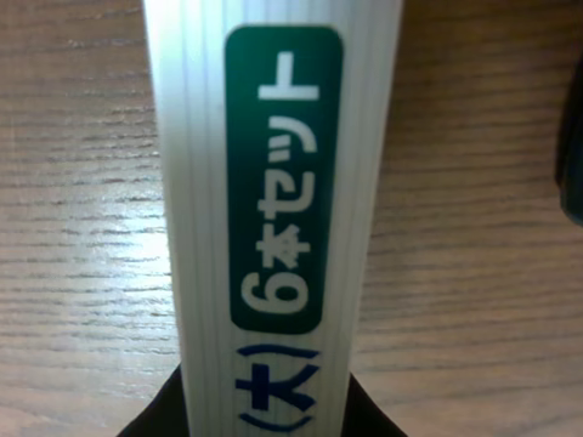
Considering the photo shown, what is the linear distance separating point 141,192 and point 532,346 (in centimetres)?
14.1

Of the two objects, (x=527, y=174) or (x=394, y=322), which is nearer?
(x=527, y=174)

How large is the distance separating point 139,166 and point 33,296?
6.5 centimetres

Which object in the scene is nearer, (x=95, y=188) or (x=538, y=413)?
(x=95, y=188)

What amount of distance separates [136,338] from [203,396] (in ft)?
0.295

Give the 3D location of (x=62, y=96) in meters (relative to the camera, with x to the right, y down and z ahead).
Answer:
(-0.064, -0.034, 0.104)

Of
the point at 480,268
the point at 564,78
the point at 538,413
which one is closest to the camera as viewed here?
the point at 564,78

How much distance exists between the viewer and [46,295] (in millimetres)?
130

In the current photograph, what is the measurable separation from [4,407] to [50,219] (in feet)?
0.307

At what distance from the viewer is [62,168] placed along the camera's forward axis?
4.40 inches

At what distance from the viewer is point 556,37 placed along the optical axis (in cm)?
10.3

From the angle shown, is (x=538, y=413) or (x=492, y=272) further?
(x=538, y=413)

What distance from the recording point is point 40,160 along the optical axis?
111mm

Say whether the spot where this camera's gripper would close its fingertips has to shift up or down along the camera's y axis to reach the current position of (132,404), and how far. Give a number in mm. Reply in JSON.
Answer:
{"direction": "down", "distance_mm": 40}

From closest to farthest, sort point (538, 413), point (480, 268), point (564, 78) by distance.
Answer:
point (564, 78) → point (480, 268) → point (538, 413)

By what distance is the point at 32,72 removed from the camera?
10.1 centimetres

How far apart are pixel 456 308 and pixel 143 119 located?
0.115 metres

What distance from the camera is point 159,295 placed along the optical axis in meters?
0.131

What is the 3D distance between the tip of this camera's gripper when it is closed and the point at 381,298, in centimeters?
5.5

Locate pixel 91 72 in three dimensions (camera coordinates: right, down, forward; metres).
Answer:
(-0.054, -0.040, 0.101)

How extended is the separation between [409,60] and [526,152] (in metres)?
0.042

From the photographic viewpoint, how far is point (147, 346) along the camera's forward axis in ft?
0.458

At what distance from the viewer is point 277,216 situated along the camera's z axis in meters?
0.051

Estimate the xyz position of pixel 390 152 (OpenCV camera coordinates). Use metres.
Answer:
(0.027, -0.019, 0.113)

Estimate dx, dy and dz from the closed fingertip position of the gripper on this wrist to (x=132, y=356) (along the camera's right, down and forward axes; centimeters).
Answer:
(-5.0, 1.7, 4.7)

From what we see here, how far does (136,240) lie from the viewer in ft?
0.402

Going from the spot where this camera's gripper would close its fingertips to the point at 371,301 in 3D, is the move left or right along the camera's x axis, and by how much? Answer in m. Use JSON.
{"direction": "right", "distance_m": 0.035}
